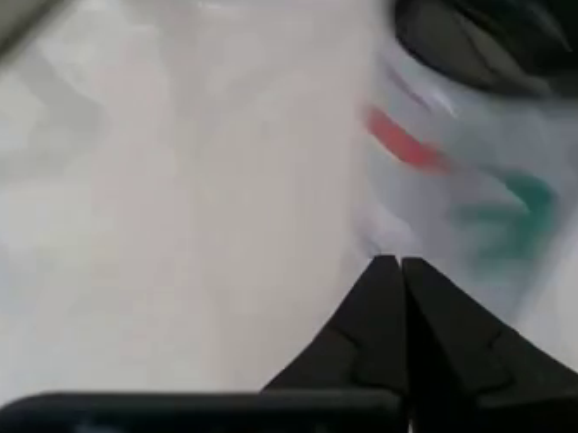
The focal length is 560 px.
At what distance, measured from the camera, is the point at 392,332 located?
0.07 m

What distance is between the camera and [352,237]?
0.27 meters

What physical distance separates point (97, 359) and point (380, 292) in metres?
0.18

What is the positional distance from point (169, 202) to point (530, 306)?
0.18m

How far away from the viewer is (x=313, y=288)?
255 mm

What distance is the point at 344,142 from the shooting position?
1.047ft

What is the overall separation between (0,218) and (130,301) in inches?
3.30

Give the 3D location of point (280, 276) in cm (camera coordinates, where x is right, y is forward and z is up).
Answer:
(-0.3, 25.9, -2.7)

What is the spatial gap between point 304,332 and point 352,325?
17.0 centimetres

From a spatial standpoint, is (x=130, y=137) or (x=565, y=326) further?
(x=130, y=137)

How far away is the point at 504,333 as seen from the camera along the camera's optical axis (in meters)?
0.07

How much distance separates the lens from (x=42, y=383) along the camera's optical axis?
228 mm

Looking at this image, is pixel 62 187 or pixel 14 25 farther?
pixel 14 25

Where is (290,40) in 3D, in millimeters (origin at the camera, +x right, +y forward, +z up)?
(2, 386, 123)

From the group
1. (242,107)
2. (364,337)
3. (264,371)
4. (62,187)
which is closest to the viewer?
(364,337)

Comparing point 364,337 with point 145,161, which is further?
point 145,161

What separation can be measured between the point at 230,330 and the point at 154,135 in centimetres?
13.2

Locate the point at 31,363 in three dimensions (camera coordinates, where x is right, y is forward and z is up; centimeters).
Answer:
(-10.0, 23.3, -5.7)

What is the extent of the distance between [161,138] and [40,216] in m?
0.07

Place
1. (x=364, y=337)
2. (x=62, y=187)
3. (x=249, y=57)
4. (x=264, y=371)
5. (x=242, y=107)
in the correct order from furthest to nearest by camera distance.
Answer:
(x=249, y=57), (x=242, y=107), (x=62, y=187), (x=264, y=371), (x=364, y=337)

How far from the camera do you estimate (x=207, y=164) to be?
307 mm

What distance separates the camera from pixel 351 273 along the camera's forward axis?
0.26 metres

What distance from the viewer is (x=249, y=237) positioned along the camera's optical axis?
0.27 m
